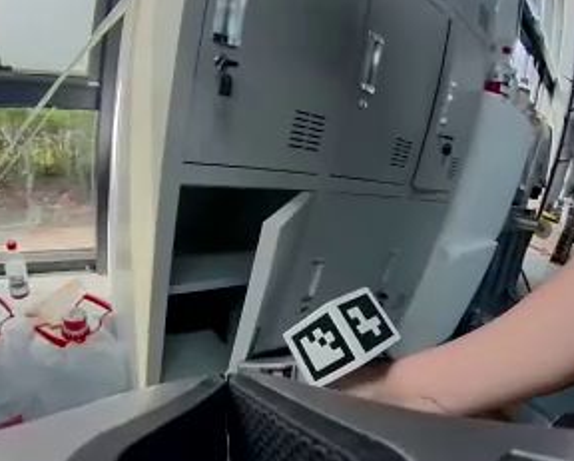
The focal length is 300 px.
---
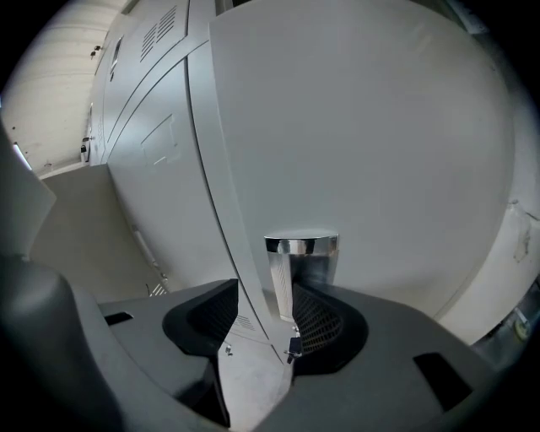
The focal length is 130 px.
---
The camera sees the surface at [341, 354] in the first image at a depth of 27.1 cm.
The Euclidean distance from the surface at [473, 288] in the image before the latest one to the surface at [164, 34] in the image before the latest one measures 148.2 cm.
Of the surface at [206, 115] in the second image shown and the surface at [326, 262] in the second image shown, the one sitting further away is the surface at [326, 262] in the second image shown.
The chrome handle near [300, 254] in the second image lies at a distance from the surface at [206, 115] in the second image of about 11.4 cm.
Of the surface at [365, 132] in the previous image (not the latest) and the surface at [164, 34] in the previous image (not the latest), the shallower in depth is the surface at [164, 34] in the previous image (not the latest).
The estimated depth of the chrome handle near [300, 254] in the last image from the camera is 8.6 cm.
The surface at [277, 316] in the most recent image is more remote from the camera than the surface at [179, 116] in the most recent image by 7.0 cm.
